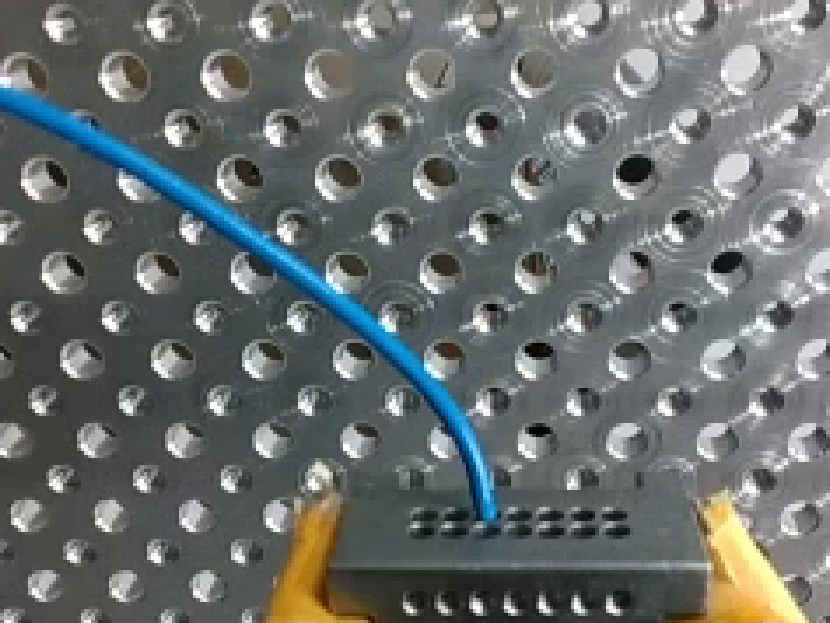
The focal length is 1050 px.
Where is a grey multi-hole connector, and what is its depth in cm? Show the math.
Location: (565, 575)
Endpoints: (330, 571), (708, 566)
Span in pixels = √((708 - 330)² + (571 - 566)²) = 378 px
Physical span ≈ 4.1 cm
Distance from the camera = focal length · physical span / span in pixels = 1050 · 4.1 / 378 = 11.4 cm
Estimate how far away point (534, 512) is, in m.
0.123
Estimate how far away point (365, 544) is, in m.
0.117
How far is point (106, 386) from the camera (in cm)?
23.5
